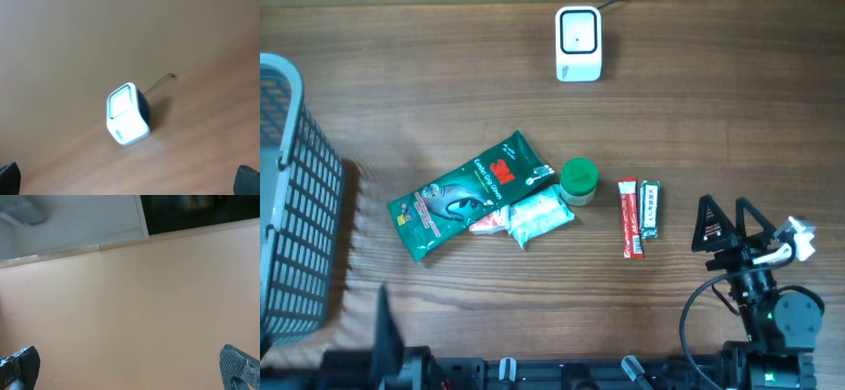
Teleop check — nudging the hand 200 millimeters forward, would it still be short of the scanner at 129,114?
A. No
B. Yes
-> B
